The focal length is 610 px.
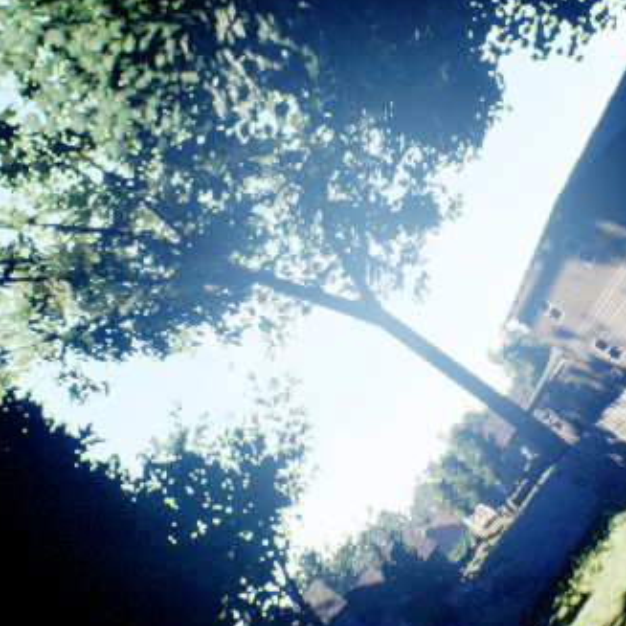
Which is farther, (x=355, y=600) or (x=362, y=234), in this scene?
(x=355, y=600)

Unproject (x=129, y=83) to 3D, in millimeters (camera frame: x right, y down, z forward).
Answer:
(-3842, -4946, 13945)

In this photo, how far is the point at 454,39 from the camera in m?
20.2

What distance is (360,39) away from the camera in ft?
47.7

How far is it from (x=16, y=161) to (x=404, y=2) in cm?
1329

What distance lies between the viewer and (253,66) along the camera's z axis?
57.1 feet

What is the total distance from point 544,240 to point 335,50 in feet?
48.8

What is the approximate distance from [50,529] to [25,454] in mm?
4364

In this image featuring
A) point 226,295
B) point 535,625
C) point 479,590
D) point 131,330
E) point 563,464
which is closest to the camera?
point 535,625

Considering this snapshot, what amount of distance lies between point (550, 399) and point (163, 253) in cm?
2434

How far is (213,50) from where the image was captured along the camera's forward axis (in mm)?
14096

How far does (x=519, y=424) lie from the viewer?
64.2ft

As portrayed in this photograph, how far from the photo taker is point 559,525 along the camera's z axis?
17.0 meters

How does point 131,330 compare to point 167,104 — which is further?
point 131,330

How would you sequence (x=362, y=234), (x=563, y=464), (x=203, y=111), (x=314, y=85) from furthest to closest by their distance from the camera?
(x=362, y=234)
(x=203, y=111)
(x=314, y=85)
(x=563, y=464)

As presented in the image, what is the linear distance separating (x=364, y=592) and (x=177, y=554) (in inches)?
1619

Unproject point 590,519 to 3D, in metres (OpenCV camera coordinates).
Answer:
(5.88, 4.38, 12.20)

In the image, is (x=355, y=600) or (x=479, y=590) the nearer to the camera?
(x=479, y=590)

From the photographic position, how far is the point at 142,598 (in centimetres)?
2239

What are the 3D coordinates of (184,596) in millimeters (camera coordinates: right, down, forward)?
(-4420, 10201, 22794)

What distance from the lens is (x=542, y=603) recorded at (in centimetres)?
1159

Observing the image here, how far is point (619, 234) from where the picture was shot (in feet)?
77.8

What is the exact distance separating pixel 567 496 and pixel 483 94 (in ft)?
44.4
